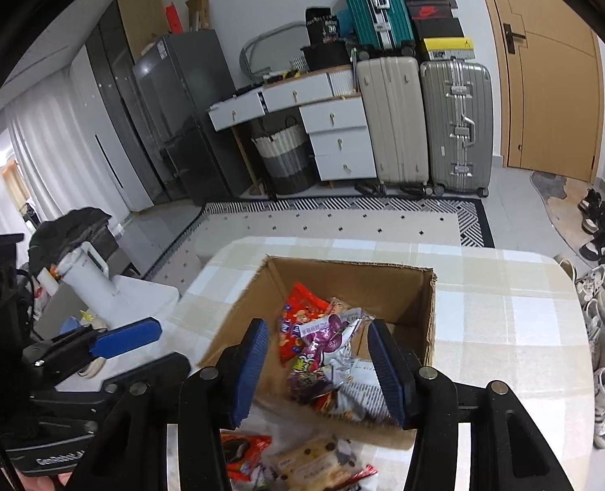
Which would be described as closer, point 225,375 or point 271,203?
point 225,375

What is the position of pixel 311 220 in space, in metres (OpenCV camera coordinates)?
(0.057, -0.151, 1.528)

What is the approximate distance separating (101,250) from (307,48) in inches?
74.91

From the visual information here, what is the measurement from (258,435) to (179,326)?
0.27m

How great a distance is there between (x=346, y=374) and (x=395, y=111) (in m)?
1.35

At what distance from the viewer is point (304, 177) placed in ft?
5.92

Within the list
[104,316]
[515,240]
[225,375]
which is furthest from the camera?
[515,240]

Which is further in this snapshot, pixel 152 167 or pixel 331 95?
pixel 152 167

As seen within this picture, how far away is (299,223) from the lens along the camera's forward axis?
1.55 m

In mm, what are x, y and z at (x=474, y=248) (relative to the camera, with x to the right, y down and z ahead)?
(301, 0, 369)

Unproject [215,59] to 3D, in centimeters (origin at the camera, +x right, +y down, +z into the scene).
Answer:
(-75.6, -158.4, 160.2)

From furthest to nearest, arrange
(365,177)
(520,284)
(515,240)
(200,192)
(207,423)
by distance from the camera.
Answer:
(200,192) > (365,177) > (515,240) > (520,284) > (207,423)

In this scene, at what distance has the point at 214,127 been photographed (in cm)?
163.3

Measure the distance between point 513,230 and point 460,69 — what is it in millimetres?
876

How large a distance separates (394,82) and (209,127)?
138.1cm

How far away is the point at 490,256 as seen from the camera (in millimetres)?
342

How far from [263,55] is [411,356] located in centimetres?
219.2

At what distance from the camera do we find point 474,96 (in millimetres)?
876

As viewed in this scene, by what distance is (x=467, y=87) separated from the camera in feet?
2.83

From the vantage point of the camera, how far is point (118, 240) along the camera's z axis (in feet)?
8.59

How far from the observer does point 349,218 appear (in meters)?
1.43

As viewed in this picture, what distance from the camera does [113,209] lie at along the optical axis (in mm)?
2861

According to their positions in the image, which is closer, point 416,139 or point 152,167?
point 416,139
